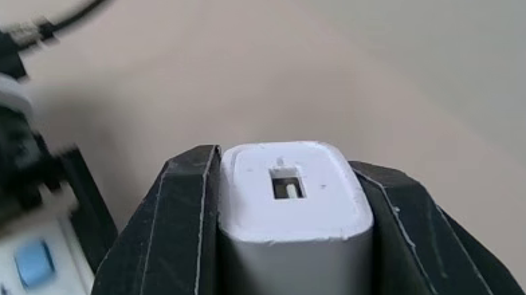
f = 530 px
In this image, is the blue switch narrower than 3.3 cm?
yep

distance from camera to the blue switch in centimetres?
20.4

